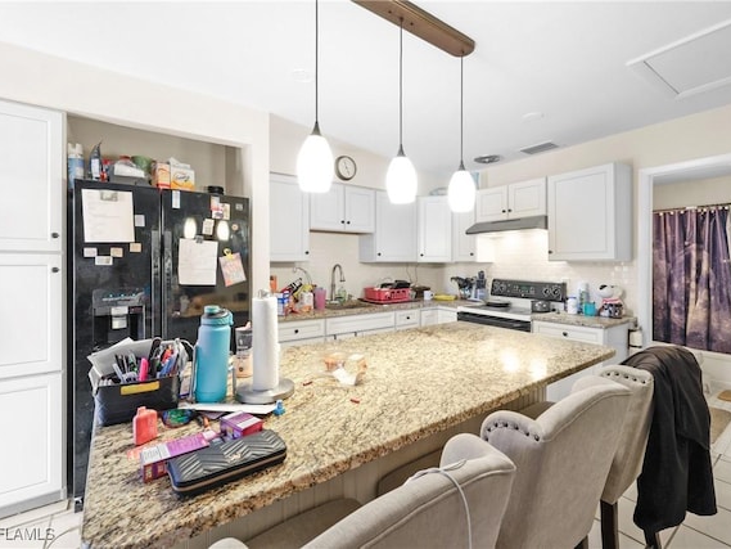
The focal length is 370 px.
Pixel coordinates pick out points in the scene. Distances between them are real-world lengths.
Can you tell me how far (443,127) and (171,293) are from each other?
248 centimetres

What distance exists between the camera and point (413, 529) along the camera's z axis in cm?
52

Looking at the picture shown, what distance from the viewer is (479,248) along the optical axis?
420cm

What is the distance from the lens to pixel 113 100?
238 centimetres

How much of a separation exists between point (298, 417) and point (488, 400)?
0.57 meters

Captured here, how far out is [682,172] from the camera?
308 cm

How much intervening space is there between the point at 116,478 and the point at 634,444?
1.53 m

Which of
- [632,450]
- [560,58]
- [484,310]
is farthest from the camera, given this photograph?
[484,310]

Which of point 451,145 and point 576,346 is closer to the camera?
point 576,346

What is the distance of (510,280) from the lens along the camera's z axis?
4167 mm

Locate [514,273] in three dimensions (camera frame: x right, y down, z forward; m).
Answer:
(1.67, -0.01, 4.14)

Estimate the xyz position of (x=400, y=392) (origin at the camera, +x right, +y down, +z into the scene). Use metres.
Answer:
(0.11, 0.39, 1.22)

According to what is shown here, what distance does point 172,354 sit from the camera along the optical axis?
1.14 meters

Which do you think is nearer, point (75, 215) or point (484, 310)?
point (75, 215)

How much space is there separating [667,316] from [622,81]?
3236mm

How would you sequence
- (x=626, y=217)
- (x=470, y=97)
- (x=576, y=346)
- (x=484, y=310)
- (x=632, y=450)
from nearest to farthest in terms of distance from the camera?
(x=632, y=450)
(x=576, y=346)
(x=470, y=97)
(x=626, y=217)
(x=484, y=310)

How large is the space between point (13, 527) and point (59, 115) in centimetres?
225

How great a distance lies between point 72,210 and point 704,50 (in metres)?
3.61

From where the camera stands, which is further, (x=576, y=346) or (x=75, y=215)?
(x=75, y=215)

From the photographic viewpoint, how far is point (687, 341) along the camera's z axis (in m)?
4.15

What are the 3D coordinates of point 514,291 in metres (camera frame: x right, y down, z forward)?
(1.66, 0.19, 4.10)

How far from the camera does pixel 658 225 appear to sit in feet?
14.5

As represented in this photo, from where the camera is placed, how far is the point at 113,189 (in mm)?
2229
